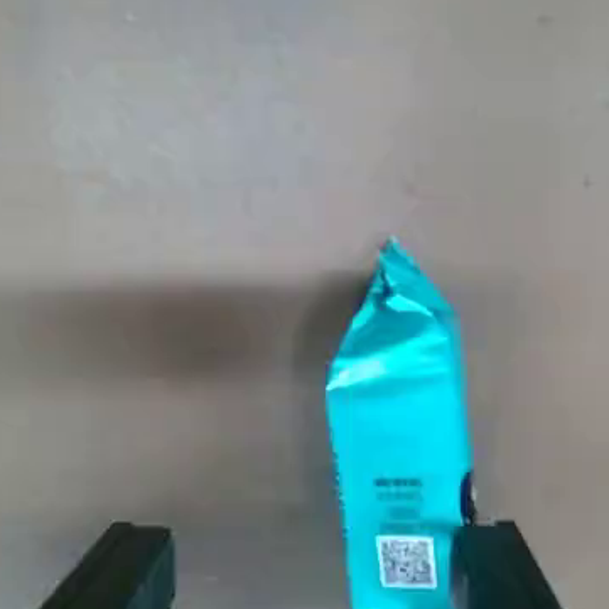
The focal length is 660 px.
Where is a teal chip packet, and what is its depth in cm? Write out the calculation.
Location: (395, 382)
Endpoints: (338, 487), (471, 475)
Span in pixels = √((471 - 338)² + (487 - 475)²) = 134 px
Physical span ≈ 3.6 cm
Distance from the camera = focal length × physical span / span in pixels = 660 × 3.6 / 134 = 17.7 cm
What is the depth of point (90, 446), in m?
0.19
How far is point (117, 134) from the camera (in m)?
0.18
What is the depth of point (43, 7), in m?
0.17
